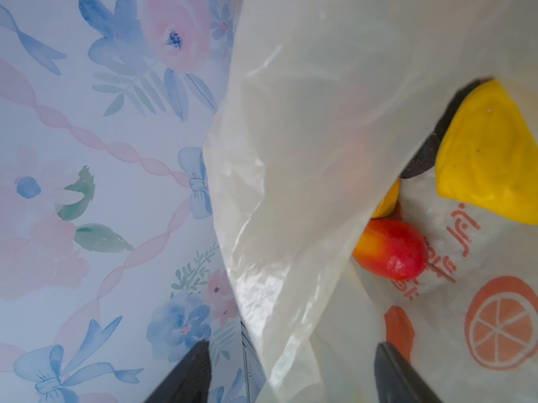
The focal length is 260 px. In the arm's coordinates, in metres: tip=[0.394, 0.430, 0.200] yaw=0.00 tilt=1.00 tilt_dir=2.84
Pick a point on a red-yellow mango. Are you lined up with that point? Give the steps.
Red-yellow mango: pixel (391, 252)
Spot straight below the gripper: (489, 248)
Error right in the image ≈ -0.053 m
Error up in the image ≈ -0.010 m
Image right, in the arm's axes = (cos(yaw), sin(yaw)) = (cos(0.00), sin(0.00)) = (1.000, 0.000)
Image up, in the arm's axes = (-sin(yaw), cos(yaw)) = (0.000, 1.000)
Move = error right · image right + error up · image up = -0.053 · (1.000, 0.000) + (-0.010) · (0.000, 1.000) = (-0.053, -0.010) m
Target = tip + move = (0.394, 0.430) + (-0.053, -0.010) = (0.341, 0.420) m
Length of the move = √((-0.053)² + (-0.010)²) = 0.054 m
Lined up (within 0.02 m)? 0.054 ≥ 0.02, so no
